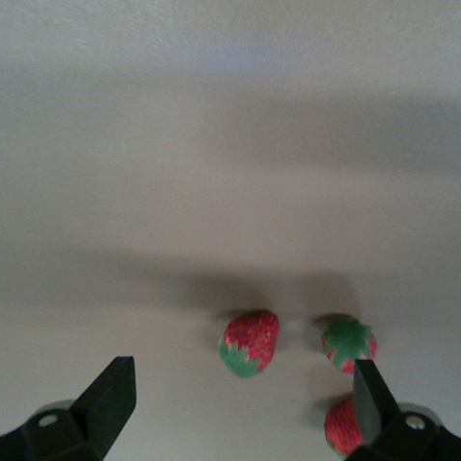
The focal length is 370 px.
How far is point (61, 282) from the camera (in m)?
0.21
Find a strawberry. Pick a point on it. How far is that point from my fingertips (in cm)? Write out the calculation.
Where the fingertips would meet: at (247, 367), depth ≈ 16.4 cm
Strawberry: at (247, 345), depth ≈ 20.4 cm
Forward = object depth - fingertip depth = 20.4 - 16.4 = 4.0 cm
Right of the fingertips ≈ -0.3 cm
Down from the fingertips ≈ 0.3 cm
Straight-line distance = √(forward² + right² + down²) = √(4.0² + (-0.3)² + 0.3²) = 4.0 cm
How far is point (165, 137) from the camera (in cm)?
18.0
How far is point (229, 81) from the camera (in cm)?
17.0
